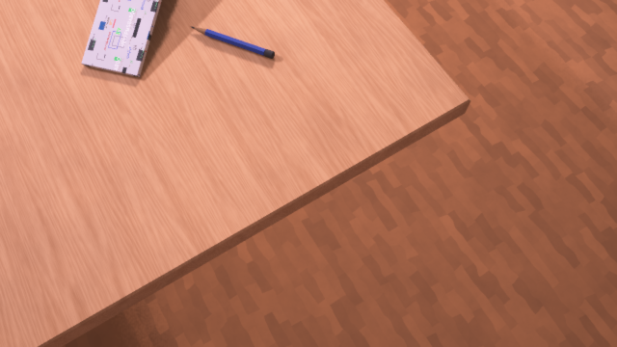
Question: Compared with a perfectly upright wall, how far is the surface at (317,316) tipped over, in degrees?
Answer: 90°

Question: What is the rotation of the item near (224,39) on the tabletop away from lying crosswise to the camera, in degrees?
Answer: 23°

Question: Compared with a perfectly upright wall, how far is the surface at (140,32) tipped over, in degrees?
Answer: 73°

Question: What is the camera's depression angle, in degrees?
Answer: 66°

